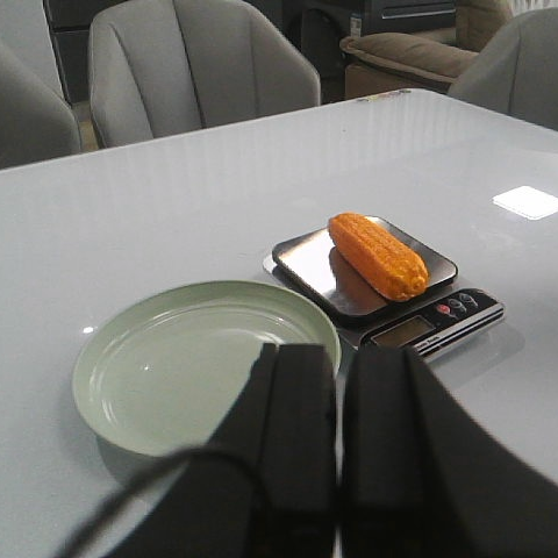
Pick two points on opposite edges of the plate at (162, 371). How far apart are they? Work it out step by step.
True size ≈ 19.4 cm
Opposite edges: (84, 418), (308, 300)
Size in pixels = √((308 - 84)² + (418 - 300)²) = 253 px
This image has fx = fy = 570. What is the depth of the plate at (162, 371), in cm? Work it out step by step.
Distance = focal length · true size / size in pixels = 570 · 19.4 / 253 = 43.7 cm
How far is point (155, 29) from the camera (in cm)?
115.8
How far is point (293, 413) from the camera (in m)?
0.090
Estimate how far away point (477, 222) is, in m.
0.694
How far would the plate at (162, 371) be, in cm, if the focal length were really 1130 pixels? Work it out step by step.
Distance = focal length · true size / size in pixels = 1130 · 19.4 / 253 = 86.6 cm
